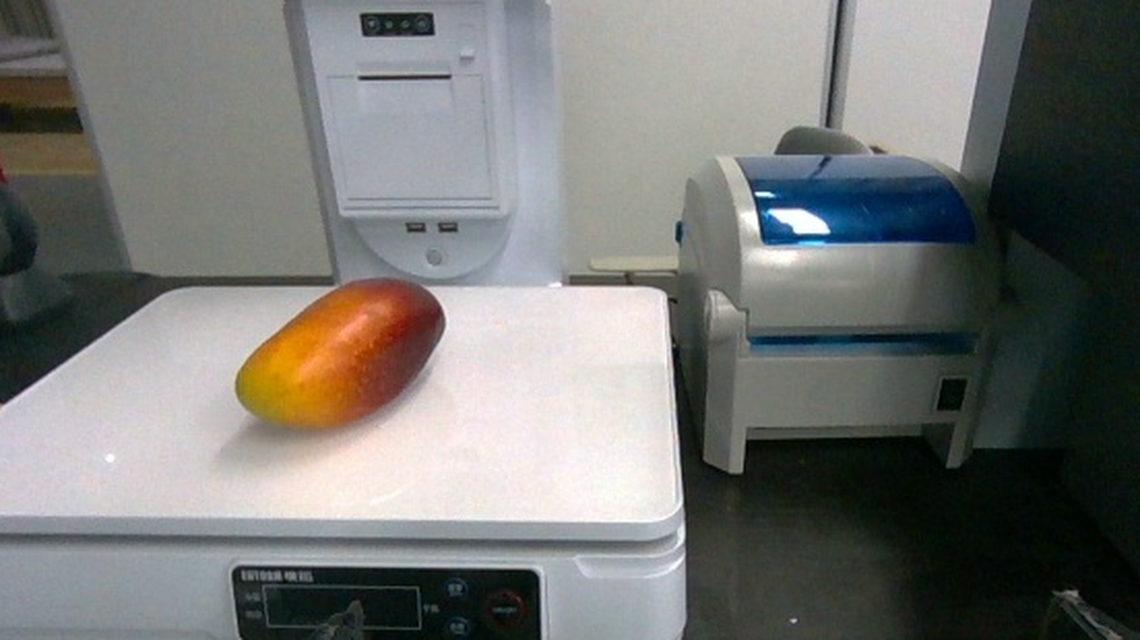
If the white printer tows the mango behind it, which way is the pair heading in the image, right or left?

right

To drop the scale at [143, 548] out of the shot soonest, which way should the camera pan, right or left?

right

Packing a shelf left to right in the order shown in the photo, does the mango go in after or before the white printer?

before

